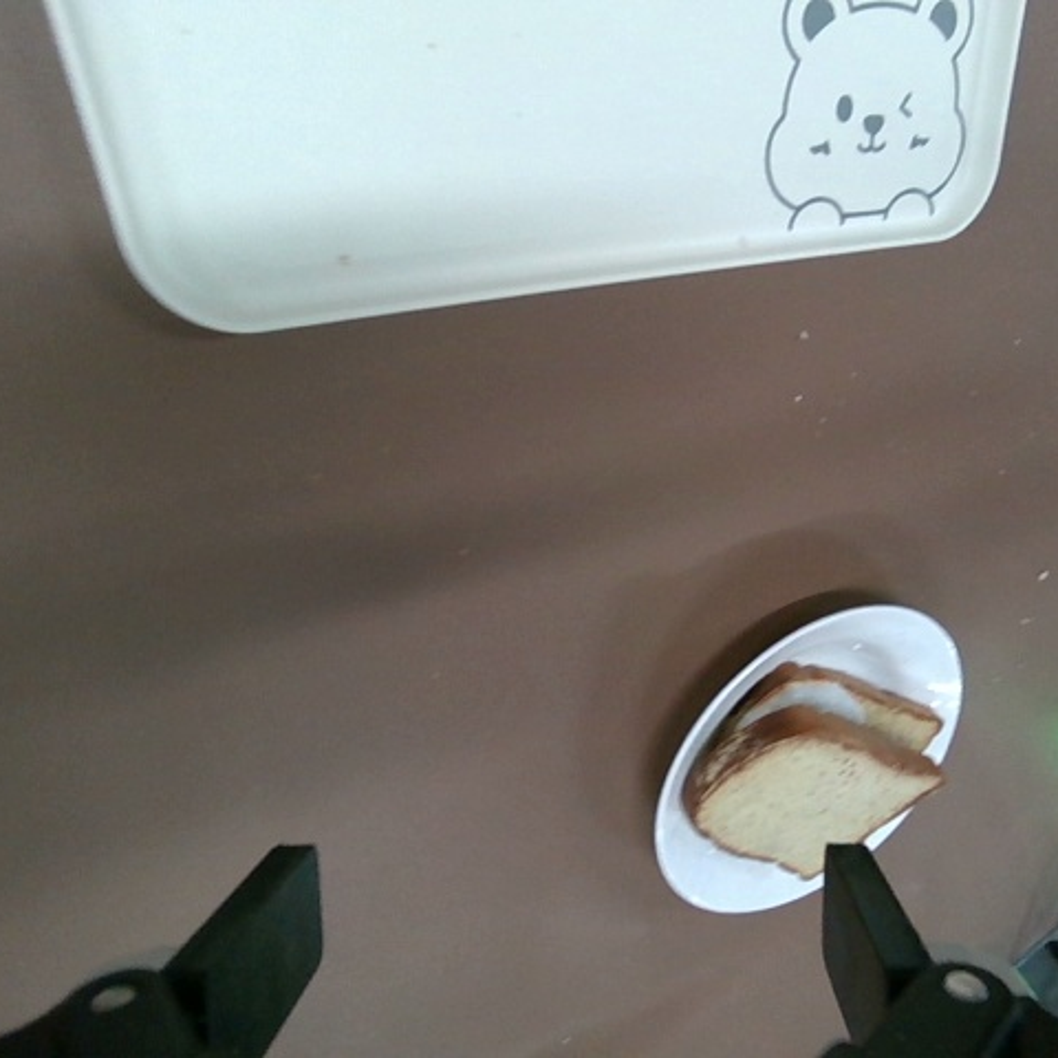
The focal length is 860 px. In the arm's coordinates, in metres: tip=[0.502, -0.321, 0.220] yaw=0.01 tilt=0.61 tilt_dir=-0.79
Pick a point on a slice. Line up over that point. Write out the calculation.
Slice: pixel (805, 781)
Going straight down, the gripper lands at: (352, 453)
Error right in the picture ≈ 0.194 m
Error up in the picture ≈ -0.211 m
Picture right, in the arm's axes = (cos(yaw), sin(yaw)) = (cos(0.01), sin(0.01)) = (1.000, 0.010)
Picture up, in the arm's axes = (-sin(yaw), cos(yaw)) = (-0.010, 1.000)
Move = error right × picture right + error up × picture up = 0.194 × (1.000, 0.010) + (-0.211) × (-0.010, 1.000) = (0.196, -0.209) m
New position = tip + move = (0.502, -0.321) + (0.196, -0.209) = (0.698, -0.530) m
Distance to move = √(0.196² + (-0.209)²) = 0.287 m
Lined up before moving (within 0.02 m)? 0.287 ≥ 0.02, so no
